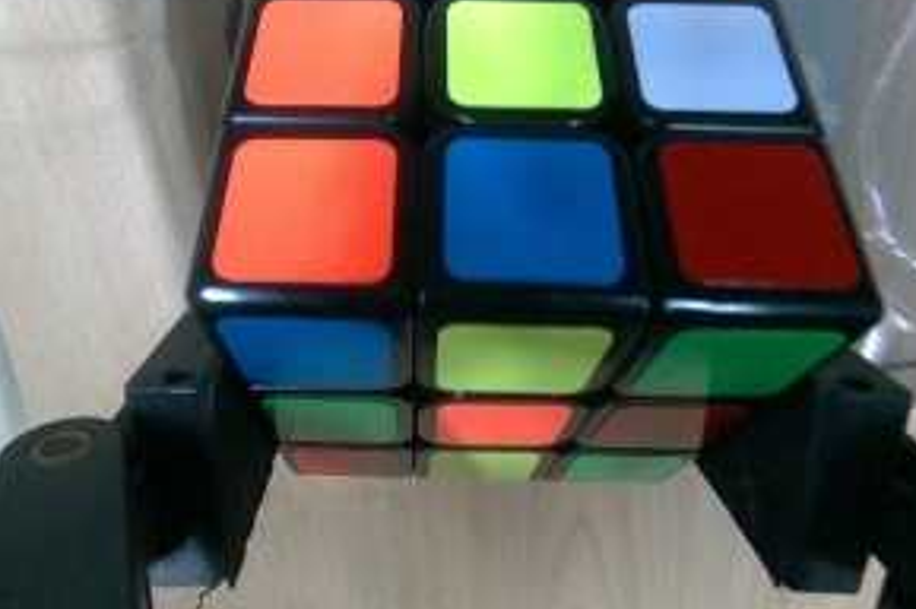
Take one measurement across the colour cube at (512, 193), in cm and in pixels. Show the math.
Real size ≈ 5.9 cm
Endpoints: (210, 193), (841, 193)
Size in the image = 841 - 210 = 631 px
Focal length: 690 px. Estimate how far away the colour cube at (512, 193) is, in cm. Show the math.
Distance = focal length · real size / size in the image = 690 · 5.9 / 631 = 6.5 cm
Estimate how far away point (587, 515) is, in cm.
17.2
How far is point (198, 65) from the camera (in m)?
0.13
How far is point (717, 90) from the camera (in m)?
0.07
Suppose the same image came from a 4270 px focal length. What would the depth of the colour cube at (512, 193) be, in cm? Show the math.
Distance = focal length · real size / size in the image = 4270 · 5.9 / 631 = 39.9 cm
